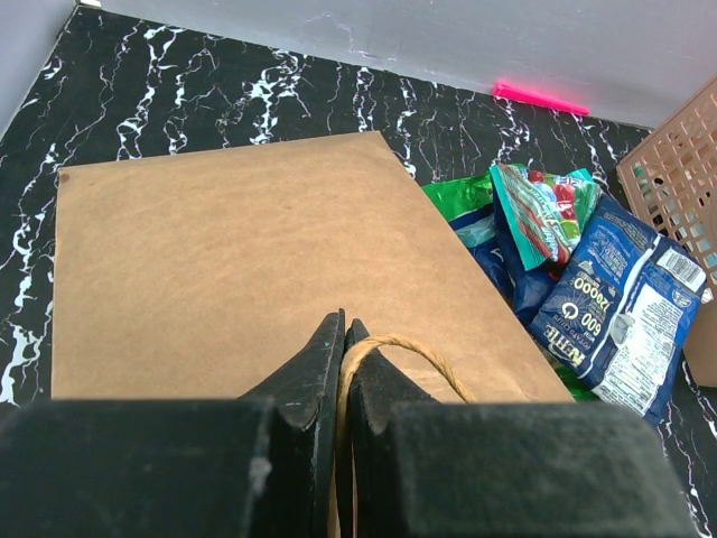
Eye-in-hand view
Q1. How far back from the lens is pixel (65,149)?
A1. 44.8 cm

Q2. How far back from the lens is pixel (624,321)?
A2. 41.4 cm

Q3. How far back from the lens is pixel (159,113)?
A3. 49.7 cm

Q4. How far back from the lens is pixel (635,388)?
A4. 39.3 cm

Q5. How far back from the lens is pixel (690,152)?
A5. 51.7 cm

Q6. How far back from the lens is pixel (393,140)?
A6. 55.7 cm

